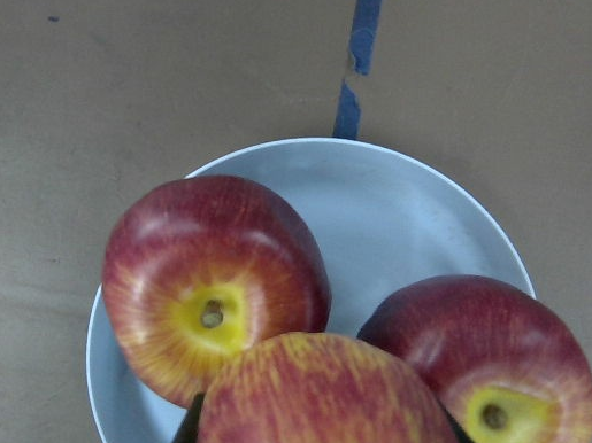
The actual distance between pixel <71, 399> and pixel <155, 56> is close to 15.4 centimetres.
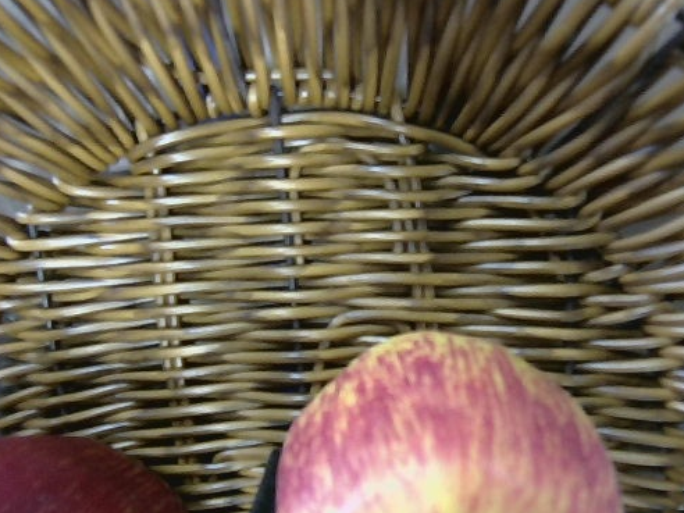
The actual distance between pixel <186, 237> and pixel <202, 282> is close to 1.4 centimetres.
